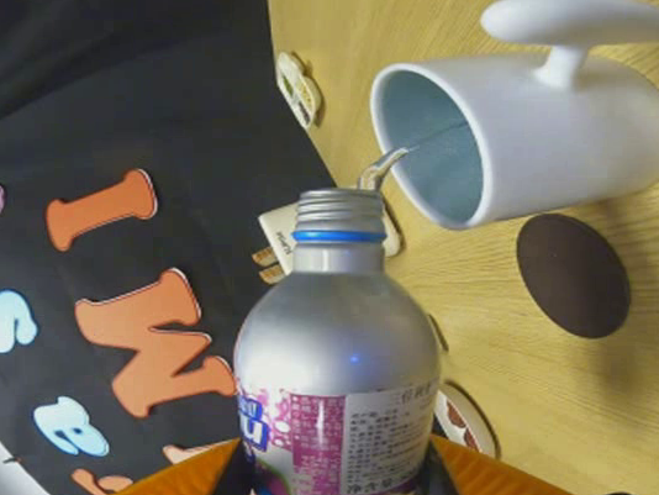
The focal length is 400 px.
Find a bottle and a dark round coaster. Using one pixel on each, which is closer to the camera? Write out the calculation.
Bottle: pixel (336, 346), depth ≈ 10.2 cm
Dark round coaster: pixel (571, 269), depth ≈ 21.6 cm
Depths: 10.2 < 21.6
Closer to the camera: bottle
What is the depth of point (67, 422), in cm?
92.0
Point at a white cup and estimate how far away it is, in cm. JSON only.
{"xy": [549, 127], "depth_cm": 10.3}
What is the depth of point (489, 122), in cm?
10.3
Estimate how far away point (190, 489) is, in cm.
10.4
